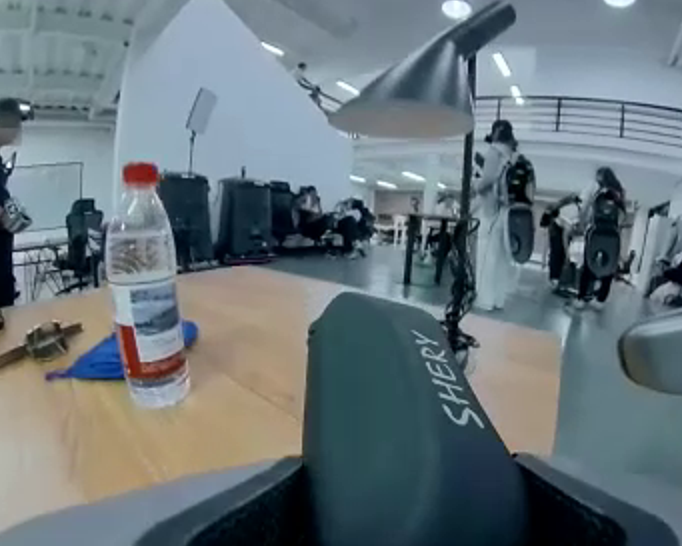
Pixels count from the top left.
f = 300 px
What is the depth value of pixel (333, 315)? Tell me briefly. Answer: From where the picture was taken, pixel (333, 315) is about 14.5 cm away.
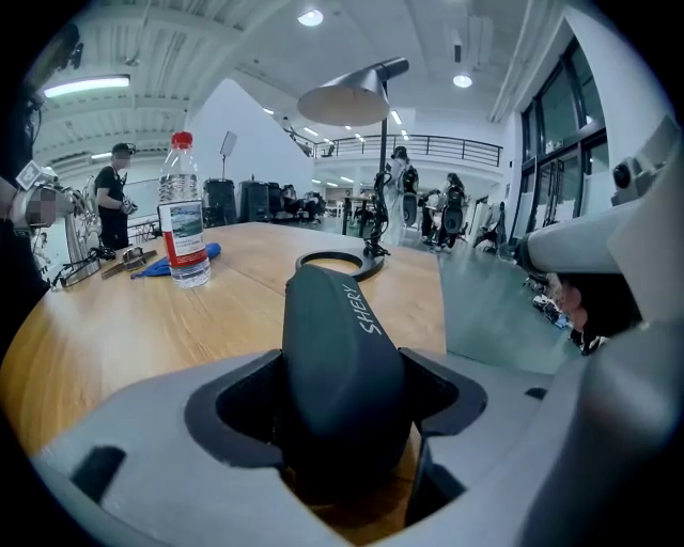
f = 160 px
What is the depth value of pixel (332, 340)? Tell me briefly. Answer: From where the picture was taken, pixel (332, 340) is about 8.9 cm away.
